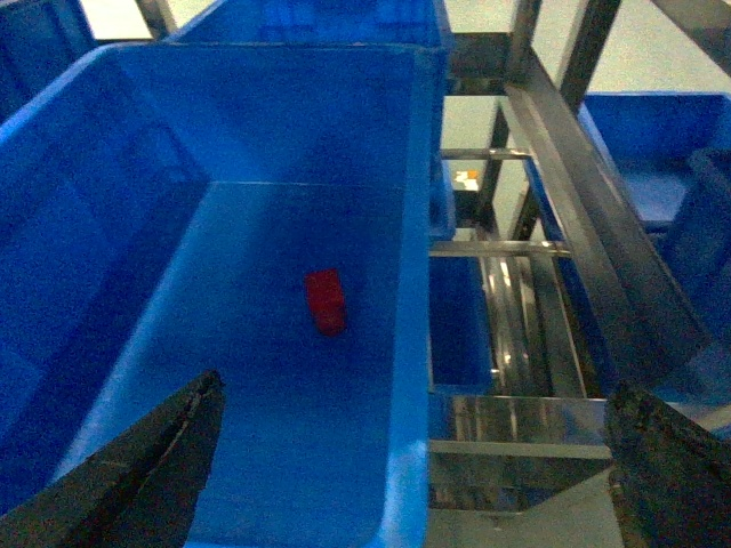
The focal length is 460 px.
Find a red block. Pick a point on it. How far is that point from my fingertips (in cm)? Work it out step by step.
Where the fingertips would meet: pixel (413, 387), depth ~ 10.1 cm
Red block: pixel (326, 299), depth ~ 39.5 cm
Forward = object depth - fingertip depth = 39.5 - 10.1 = 29.4 cm
Right of the fingertips ~ -4.9 cm
Down from the fingertips ~ -1.0 cm
Total distance = sqrt(forward**2 + right**2 + down**2) = sqrt(29.4**2 + (-4.9)**2 + (-1.0)**2) = 29.8 cm
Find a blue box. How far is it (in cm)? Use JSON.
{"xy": [176, 191], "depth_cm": 54.9}
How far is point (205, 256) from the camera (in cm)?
48.3
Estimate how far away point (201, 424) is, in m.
0.089
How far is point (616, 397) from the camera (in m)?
0.098
